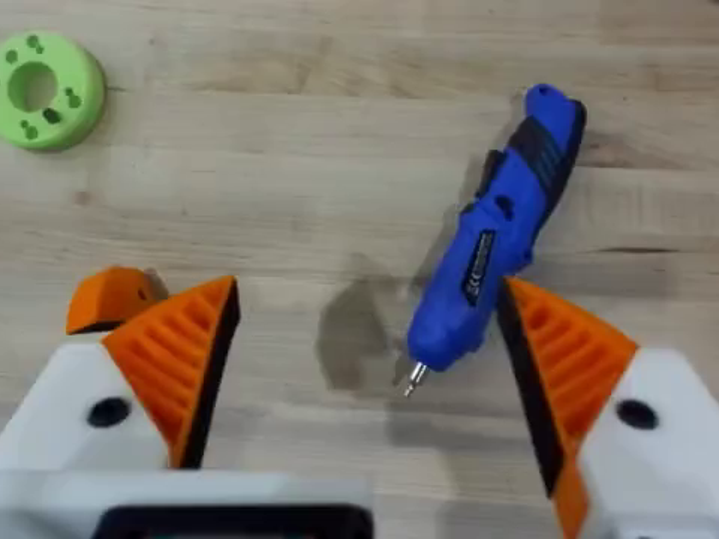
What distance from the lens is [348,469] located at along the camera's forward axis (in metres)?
0.394

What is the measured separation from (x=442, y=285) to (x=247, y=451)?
18.6cm

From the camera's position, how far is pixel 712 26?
390 millimetres

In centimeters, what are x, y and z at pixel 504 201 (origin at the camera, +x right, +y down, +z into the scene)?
(9.4, -4.5, 35.6)

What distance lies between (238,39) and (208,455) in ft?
1.016

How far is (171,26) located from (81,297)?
0.705 feet

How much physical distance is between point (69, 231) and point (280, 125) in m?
0.178

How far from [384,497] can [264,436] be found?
3.78 inches

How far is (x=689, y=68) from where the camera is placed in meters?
0.390

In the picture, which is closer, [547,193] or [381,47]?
[547,193]

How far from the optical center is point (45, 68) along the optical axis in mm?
406

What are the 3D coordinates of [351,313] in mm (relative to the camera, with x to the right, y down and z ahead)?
(-6, 32, 398)

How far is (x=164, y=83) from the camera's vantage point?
41.4 cm

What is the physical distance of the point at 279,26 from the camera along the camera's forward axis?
1.345 ft

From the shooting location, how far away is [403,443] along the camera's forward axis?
39.2 centimetres

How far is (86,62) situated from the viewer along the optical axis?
0.400 meters

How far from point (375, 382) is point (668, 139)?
0.274m

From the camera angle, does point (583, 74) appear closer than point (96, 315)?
No

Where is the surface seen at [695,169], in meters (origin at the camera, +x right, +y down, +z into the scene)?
(0.240, -0.071, 0.387)

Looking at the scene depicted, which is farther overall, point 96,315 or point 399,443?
point 399,443

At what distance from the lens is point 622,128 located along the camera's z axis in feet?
1.284
